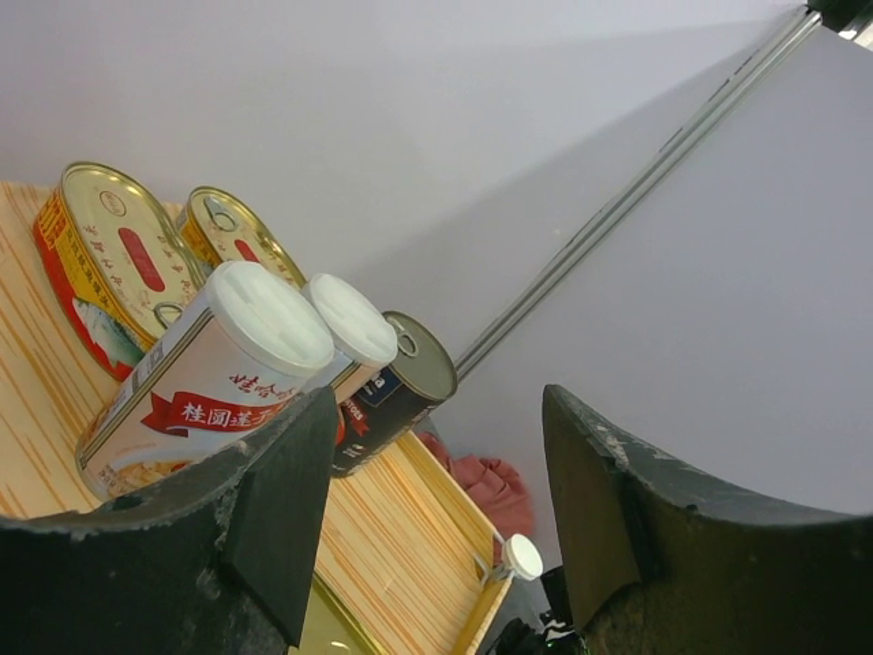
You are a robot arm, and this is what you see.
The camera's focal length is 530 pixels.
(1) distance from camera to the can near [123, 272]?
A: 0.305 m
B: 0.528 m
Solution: A
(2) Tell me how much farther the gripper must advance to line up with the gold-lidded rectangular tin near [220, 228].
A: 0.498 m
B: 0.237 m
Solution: B
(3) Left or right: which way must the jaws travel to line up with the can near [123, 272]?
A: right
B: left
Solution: B
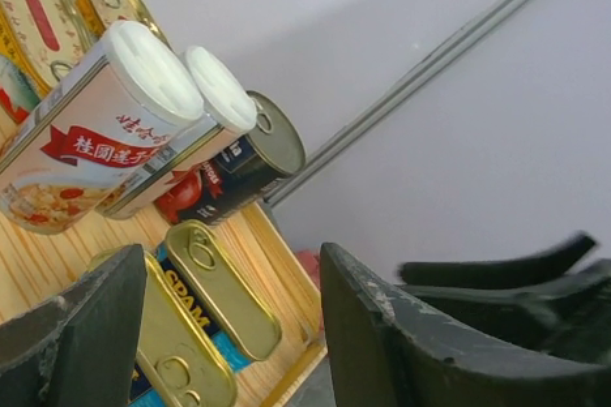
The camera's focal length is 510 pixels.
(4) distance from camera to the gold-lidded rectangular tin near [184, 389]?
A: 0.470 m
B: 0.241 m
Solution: B
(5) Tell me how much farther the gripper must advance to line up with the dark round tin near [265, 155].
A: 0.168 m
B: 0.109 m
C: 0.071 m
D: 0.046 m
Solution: A
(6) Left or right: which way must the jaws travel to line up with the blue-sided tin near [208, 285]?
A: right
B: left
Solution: B
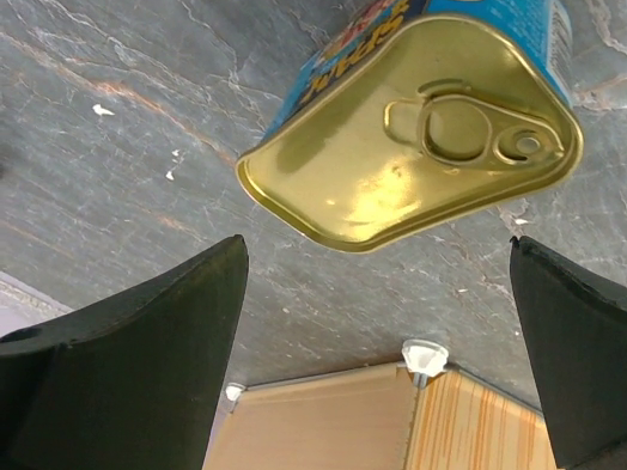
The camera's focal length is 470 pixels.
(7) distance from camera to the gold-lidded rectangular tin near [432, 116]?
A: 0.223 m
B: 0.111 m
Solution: B
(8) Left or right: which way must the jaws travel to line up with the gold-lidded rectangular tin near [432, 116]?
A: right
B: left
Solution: A
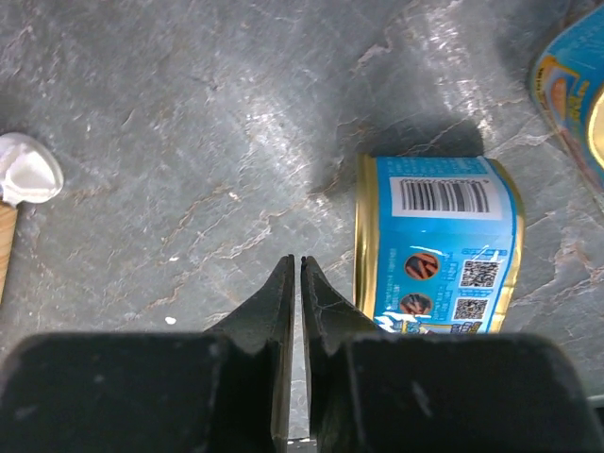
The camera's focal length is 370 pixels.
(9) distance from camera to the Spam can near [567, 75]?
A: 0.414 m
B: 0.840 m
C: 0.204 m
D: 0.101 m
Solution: D
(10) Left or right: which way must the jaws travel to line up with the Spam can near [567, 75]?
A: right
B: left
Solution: A
